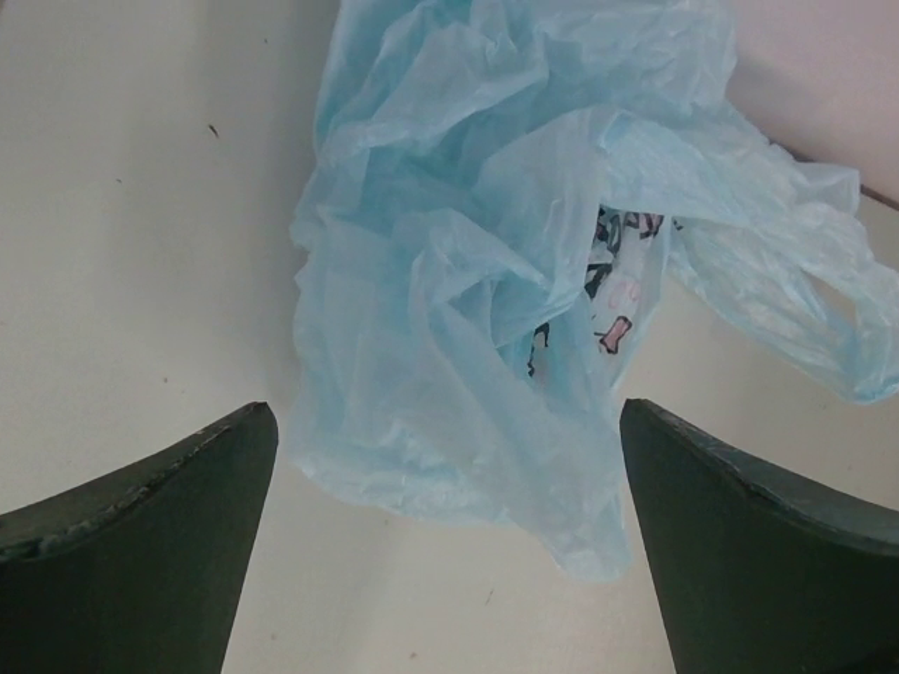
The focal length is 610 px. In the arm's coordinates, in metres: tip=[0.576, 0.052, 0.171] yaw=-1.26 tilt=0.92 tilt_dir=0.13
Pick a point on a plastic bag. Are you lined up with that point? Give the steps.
Plastic bag: at (524, 118)
Where the gripper would land if lowered vertically: (428, 408)
Error right in the picture ≈ 0.040 m
Error up in the picture ≈ 0.098 m
Picture right, in the arm's axes = (cos(yaw), sin(yaw)) = (cos(-1.26), sin(-1.26)) = (0.306, -0.952)
Picture up, in the arm's axes = (-sin(yaw), cos(yaw)) = (0.952, 0.306)
Move = error right × picture right + error up × picture up = 0.040 × (0.306, -0.952) + 0.098 × (0.952, 0.306) = (0.106, -0.008) m
New position = tip + move = (0.576, 0.052) + (0.106, -0.008) = (0.682, 0.044) m
Distance to move = √(0.106² + (-0.008)²) = 0.106 m
Lined up (within 0.02 m)? 0.106 ≥ 0.02, so no
